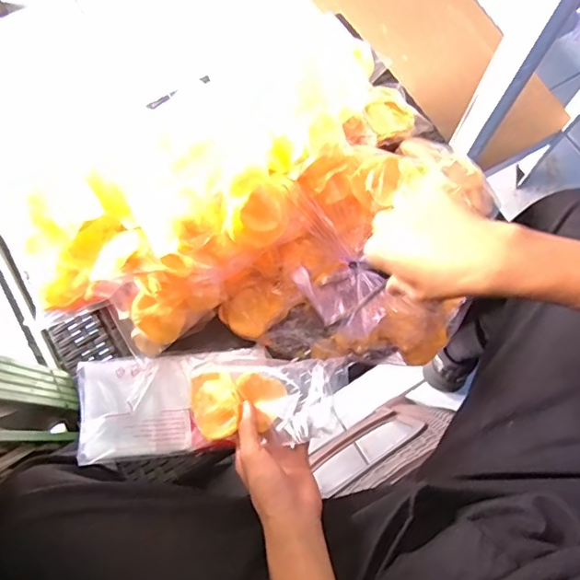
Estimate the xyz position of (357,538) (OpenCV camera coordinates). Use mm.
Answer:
(60, 222, 458)

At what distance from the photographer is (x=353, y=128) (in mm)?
599

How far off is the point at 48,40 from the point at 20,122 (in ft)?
0.82

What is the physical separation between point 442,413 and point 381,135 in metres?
0.39

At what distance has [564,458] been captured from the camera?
44.6 centimetres

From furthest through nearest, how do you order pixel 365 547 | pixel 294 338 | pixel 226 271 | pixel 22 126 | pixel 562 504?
pixel 22 126 → pixel 294 338 → pixel 226 271 → pixel 365 547 → pixel 562 504

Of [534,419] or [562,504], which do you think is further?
[534,419]

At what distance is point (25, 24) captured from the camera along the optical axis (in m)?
1.25

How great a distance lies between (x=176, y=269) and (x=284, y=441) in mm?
202

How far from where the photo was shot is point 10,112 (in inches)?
46.75

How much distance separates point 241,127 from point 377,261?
0.26 m

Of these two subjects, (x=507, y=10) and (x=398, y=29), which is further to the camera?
(x=398, y=29)

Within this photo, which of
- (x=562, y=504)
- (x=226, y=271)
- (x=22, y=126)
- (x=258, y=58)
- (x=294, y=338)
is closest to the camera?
(x=562, y=504)

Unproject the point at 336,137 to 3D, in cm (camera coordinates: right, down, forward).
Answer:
(4.9, -16.2, 54.4)

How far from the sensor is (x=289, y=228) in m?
0.53

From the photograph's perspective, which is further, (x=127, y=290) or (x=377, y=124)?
(x=377, y=124)

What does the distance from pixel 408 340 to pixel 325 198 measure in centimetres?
17.9

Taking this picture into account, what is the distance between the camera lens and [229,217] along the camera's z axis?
0.49 meters

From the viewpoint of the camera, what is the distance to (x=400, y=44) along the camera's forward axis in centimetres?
99.4

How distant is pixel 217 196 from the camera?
20.01 inches

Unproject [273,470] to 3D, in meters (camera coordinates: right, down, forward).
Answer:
(-0.014, 0.161, 0.455)

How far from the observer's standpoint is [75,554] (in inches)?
17.51

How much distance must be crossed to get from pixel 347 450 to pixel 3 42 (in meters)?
1.23
